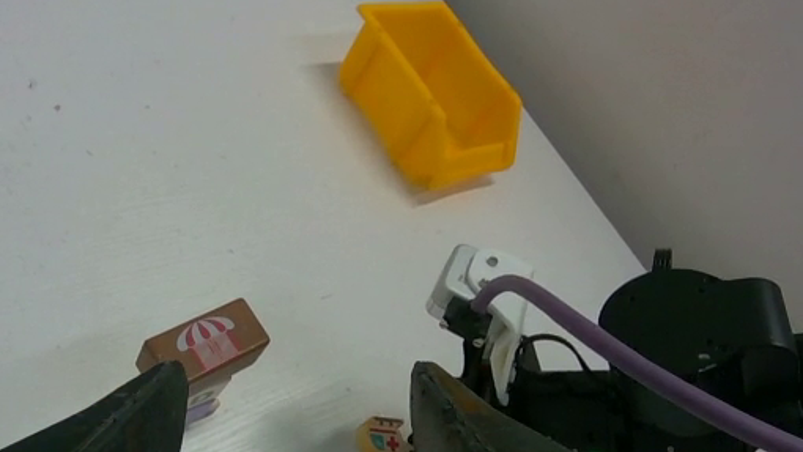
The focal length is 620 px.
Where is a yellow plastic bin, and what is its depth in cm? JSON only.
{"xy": [400, 73], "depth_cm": 55.4}
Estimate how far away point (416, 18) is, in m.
0.609
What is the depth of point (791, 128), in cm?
60.0
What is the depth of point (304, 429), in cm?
41.6
